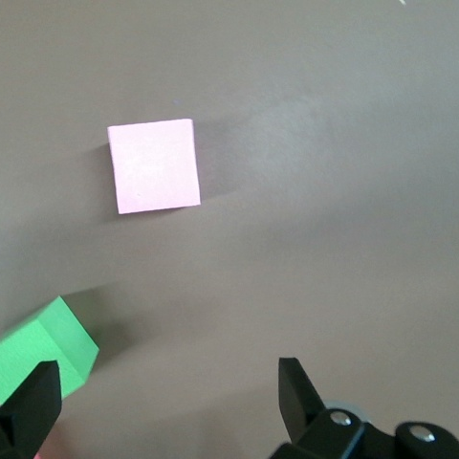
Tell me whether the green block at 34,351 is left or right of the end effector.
Confirmed: left.
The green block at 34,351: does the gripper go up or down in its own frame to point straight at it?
You'd move down.
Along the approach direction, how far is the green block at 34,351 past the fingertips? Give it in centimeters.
About 10.1 cm along the axis.
